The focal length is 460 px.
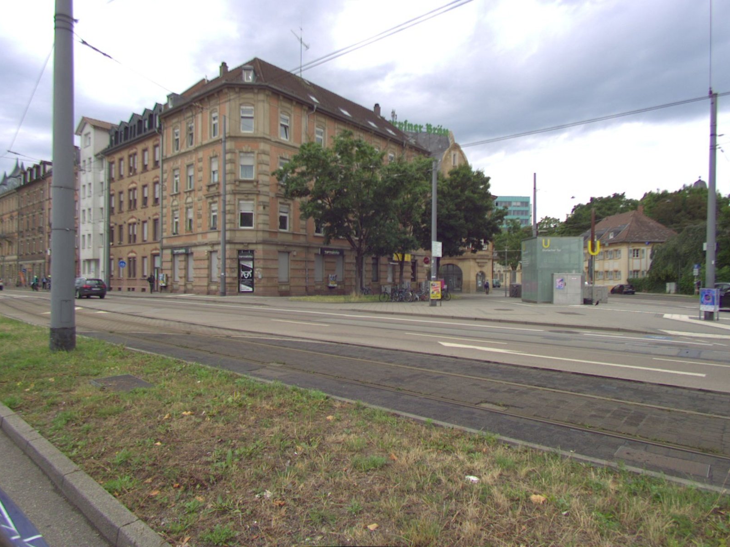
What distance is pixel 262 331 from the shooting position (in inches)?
517

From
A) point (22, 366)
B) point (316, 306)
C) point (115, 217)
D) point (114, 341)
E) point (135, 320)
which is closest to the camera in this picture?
point (22, 366)

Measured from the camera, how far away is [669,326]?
1584 centimetres

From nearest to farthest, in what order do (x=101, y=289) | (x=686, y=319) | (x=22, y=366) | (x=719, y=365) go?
1. (x=22, y=366)
2. (x=719, y=365)
3. (x=686, y=319)
4. (x=101, y=289)

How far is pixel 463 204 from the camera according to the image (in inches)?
1503

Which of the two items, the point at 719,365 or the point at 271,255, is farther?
the point at 271,255

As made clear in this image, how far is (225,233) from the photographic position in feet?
108

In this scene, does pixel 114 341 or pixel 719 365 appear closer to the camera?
pixel 719 365

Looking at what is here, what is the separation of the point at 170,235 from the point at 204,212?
574 cm

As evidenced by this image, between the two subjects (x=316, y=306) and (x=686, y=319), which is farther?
(x=316, y=306)

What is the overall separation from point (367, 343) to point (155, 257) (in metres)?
36.8

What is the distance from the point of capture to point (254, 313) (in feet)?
67.8

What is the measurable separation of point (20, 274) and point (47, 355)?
72.0 m

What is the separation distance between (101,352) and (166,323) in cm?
699

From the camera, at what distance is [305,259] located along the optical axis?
37109 mm

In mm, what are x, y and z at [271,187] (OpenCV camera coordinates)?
(-7123, -6368, 34460)

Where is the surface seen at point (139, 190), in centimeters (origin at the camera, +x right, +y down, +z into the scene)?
(-2146, -768, 4294)

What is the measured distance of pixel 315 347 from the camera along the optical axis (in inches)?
393

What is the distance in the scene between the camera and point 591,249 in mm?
33109

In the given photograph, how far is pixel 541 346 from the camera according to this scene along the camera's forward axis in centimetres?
1053

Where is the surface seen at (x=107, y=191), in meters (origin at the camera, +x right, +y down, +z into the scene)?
(-26.15, -8.11, 45.79)

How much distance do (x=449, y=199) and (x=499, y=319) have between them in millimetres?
22491

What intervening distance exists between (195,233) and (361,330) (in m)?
27.2
